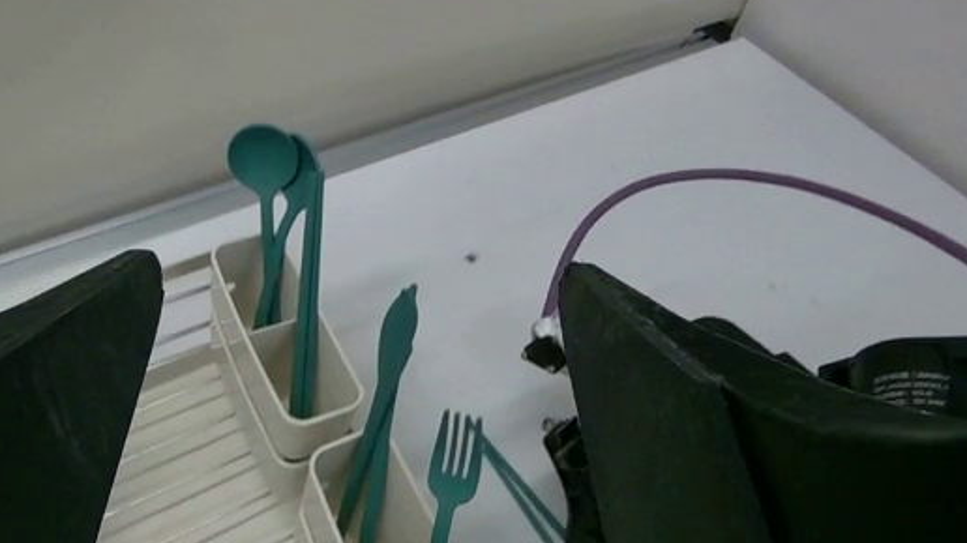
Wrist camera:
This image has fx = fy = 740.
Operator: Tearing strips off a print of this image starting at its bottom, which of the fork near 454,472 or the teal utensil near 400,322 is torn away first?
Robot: the fork
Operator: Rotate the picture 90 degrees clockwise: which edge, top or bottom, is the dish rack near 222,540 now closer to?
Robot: top
